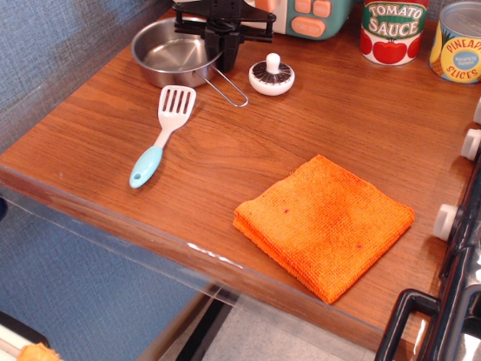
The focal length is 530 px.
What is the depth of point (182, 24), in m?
0.534
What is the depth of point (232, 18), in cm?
51.9
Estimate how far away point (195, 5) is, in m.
0.527
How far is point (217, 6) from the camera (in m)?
0.511
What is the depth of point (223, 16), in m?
0.518
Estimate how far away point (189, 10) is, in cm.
52.0
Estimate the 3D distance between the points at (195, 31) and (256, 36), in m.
0.062
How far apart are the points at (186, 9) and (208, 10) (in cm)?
2.2
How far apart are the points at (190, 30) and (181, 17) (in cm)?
1.6
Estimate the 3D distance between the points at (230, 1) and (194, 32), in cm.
5.7
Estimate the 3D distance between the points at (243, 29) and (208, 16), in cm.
3.9
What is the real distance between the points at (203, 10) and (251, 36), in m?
0.054
